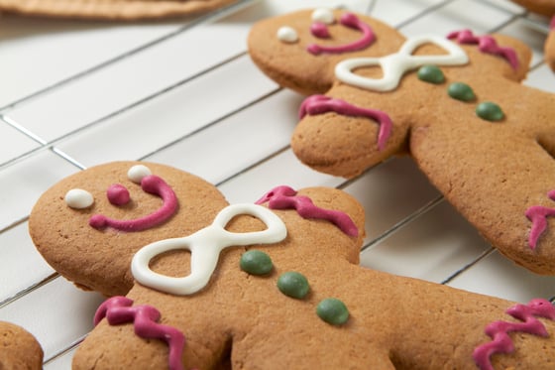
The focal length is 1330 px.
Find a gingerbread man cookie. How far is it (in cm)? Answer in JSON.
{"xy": [276, 286], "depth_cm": 26.9}
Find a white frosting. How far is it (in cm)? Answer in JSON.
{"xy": [204, 250], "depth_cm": 27.4}
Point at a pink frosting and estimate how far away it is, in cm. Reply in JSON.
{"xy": [307, 208], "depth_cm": 28.7}
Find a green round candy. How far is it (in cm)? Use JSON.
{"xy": [256, 262], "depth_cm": 27.1}
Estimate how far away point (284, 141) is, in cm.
34.2
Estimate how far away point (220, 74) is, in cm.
36.5
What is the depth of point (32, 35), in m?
0.38
